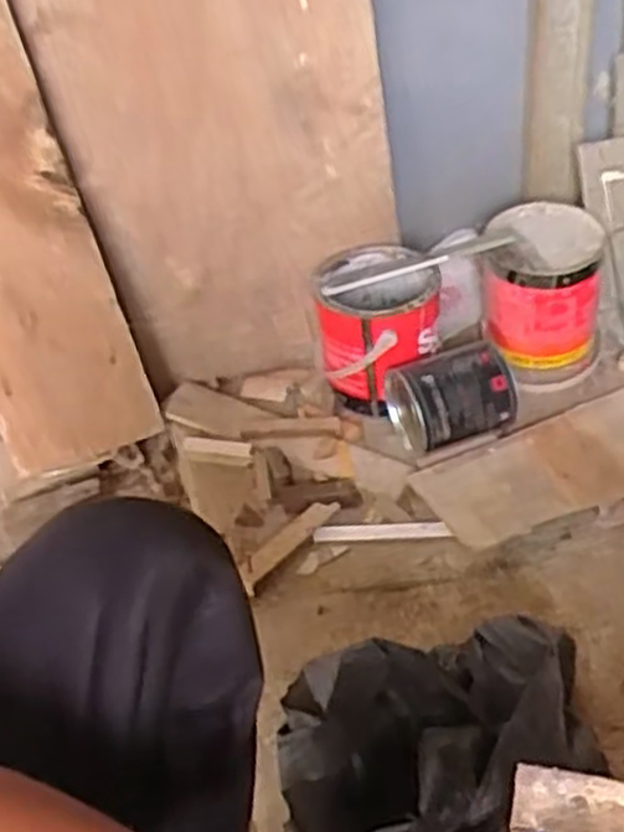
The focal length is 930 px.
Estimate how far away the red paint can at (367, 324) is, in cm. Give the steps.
Edges: (376, 244), (376, 415)
Physical size ≈ 21.3 cm
Size in the image = 415 - 244 = 171 px
Distance = focal length · physical size / size in the image = 930 · 21.3 / 171 = 115.8 cm
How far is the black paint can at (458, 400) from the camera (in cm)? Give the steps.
Edges: (389, 419), (512, 376)
Physical size ≈ 15.5 cm
Size in the image = √((512 - 389)² + (419 - 376)²) = 130 px
Distance = focal length · physical size / size in the image = 930 · 15.5 / 130 = 110.9 cm
